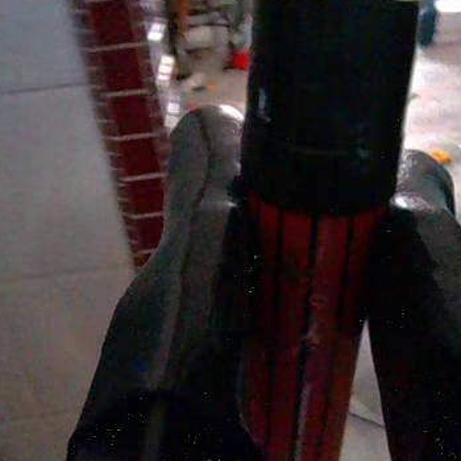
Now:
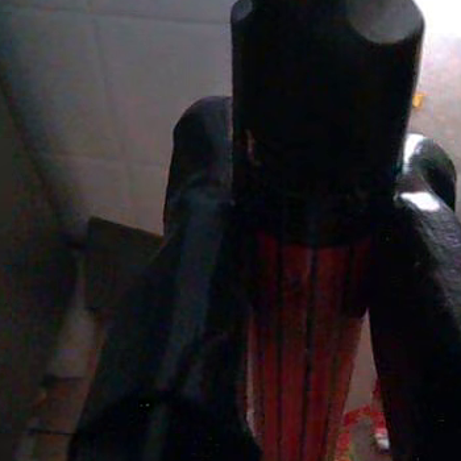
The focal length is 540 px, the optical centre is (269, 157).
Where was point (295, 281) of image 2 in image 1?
on the gripper
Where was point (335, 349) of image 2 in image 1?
on the gripper
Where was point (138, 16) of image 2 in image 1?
[37, 279]
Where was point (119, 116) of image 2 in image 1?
[34, 373]
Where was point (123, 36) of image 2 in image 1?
[25, 299]
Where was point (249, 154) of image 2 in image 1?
on the gripper
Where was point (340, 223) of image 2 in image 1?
on the gripper
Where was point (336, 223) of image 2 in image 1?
on the gripper
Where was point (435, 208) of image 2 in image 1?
on the gripper
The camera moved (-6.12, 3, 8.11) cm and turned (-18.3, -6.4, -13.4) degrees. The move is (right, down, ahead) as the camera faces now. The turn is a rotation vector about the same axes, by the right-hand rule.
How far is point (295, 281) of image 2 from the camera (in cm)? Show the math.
In image 1: it moves with the camera, so can't triangulate
Depth ≈ 8.1 cm
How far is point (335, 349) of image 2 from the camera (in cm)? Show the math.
In image 1: it moves with the camera, so can't triangulate
Depth ≈ 9.6 cm
